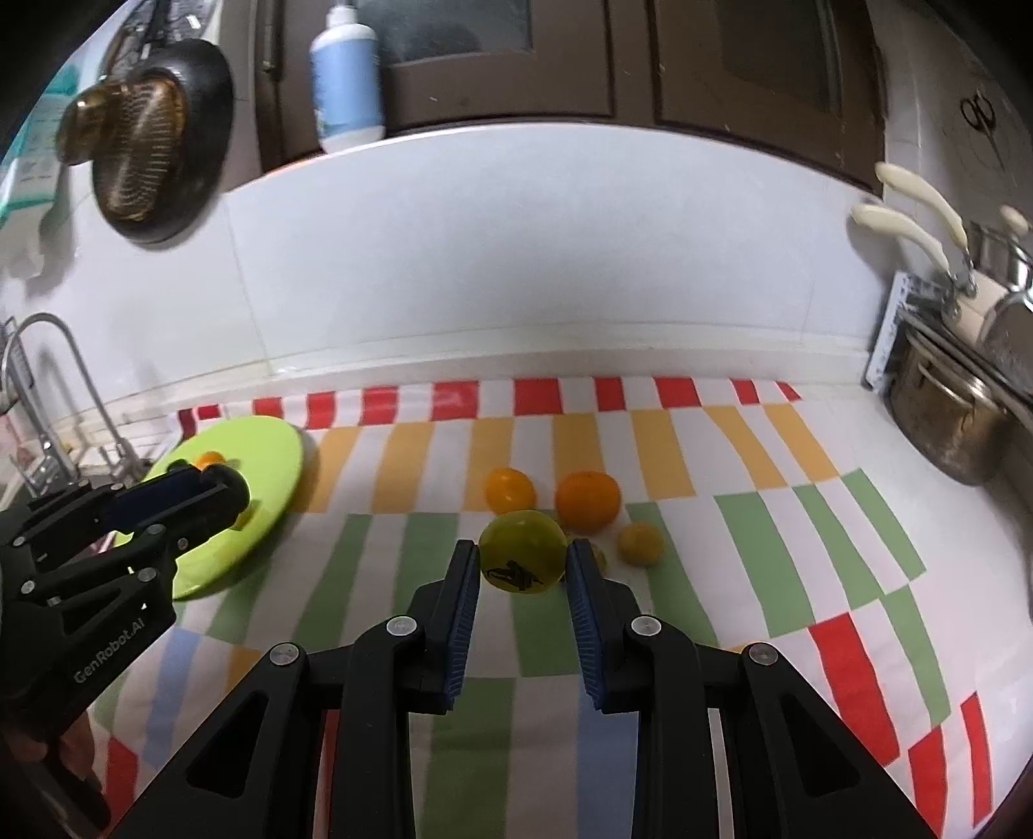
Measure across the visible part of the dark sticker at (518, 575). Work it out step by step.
True span: about 1.4 cm
Endpoints: (495, 567), (537, 583)
Span in pixels = sqrt((537 - 495)^2 + (583 - 567)^2) = 45 px
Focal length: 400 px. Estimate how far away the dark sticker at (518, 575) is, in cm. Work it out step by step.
Distance = focal length * true span / span in pixels = 400 * 1.4 / 45 = 12.4 cm
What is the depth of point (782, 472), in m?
0.273
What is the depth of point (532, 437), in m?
0.323
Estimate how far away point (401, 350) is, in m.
0.358
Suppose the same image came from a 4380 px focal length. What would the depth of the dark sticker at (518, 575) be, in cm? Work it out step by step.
Distance = focal length * true span / span in pixels = 4380 * 1.4 / 45 = 136.3 cm
